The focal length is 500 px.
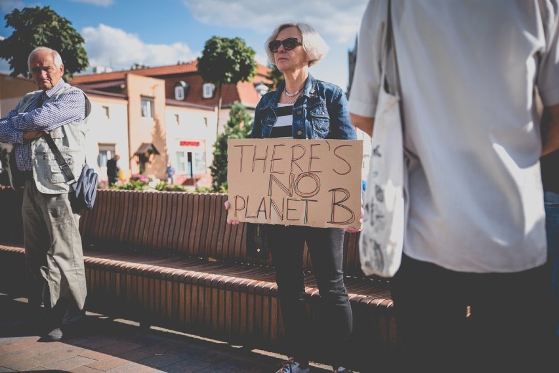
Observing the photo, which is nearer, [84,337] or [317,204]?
[317,204]

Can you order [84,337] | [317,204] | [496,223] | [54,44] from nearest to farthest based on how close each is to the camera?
[496,223] → [317,204] → [84,337] → [54,44]

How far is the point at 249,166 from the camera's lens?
9.18 ft

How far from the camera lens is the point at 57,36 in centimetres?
1920

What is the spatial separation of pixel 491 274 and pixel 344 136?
4.74 ft

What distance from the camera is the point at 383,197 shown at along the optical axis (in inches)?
51.4

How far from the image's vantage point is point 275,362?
3160 millimetres

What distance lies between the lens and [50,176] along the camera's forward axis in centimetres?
355

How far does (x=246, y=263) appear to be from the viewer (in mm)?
4047

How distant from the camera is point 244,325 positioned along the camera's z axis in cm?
331

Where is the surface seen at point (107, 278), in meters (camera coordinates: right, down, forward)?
(-1.38, 0.74, 4.04)

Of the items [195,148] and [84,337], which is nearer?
[84,337]

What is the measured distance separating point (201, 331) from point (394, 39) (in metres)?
2.75

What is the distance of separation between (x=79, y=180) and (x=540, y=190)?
3170 mm

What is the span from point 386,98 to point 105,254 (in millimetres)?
3751

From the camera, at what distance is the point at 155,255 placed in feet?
14.6

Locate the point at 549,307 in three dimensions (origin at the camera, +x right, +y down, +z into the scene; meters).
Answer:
(0.72, 0.32, 1.34)

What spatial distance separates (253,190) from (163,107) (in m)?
33.1

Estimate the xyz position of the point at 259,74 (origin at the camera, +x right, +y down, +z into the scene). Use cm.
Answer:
(-190, -1068, 4769)

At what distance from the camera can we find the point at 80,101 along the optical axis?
3.63 meters

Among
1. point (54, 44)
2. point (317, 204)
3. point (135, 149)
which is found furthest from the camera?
point (135, 149)

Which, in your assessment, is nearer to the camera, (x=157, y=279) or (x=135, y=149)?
(x=157, y=279)

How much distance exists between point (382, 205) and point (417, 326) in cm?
36
